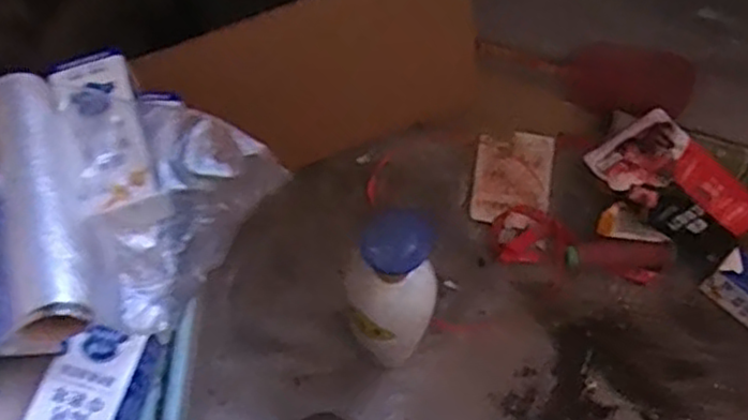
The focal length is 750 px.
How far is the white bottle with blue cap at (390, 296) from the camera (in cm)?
65.0
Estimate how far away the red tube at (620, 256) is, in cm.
79.5
